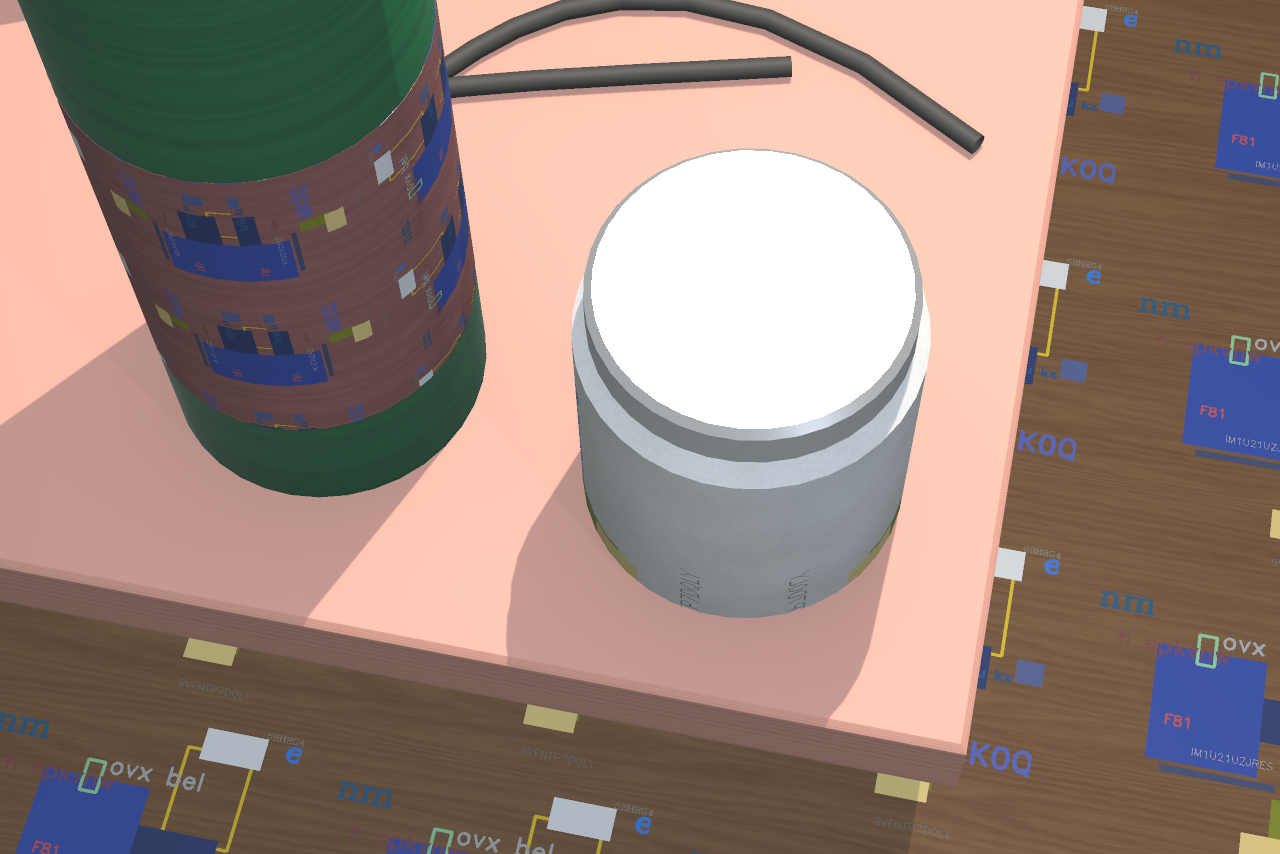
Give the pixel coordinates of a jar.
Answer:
(748, 380)

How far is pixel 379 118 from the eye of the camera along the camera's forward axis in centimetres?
51.0

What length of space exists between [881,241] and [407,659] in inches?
6.99

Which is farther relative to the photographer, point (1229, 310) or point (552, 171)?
point (1229, 310)

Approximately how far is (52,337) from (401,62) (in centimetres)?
20.6

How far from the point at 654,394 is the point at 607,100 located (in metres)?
0.187

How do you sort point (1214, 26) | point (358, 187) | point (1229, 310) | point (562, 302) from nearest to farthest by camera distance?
point (358, 187)
point (562, 302)
point (1229, 310)
point (1214, 26)

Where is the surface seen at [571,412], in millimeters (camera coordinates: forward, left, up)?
(654, 19, 4)

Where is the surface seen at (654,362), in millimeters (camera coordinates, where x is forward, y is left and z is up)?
(542, -3, 15)

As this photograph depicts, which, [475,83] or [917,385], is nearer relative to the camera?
[917,385]

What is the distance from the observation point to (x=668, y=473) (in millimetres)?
553

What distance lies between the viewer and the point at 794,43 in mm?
708

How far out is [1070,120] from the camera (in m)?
1.530

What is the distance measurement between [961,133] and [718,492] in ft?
0.606

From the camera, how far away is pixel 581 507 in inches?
25.19

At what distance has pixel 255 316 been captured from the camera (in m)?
0.555

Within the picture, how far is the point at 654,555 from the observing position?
1.968 ft

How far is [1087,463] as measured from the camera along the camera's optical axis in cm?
141.5
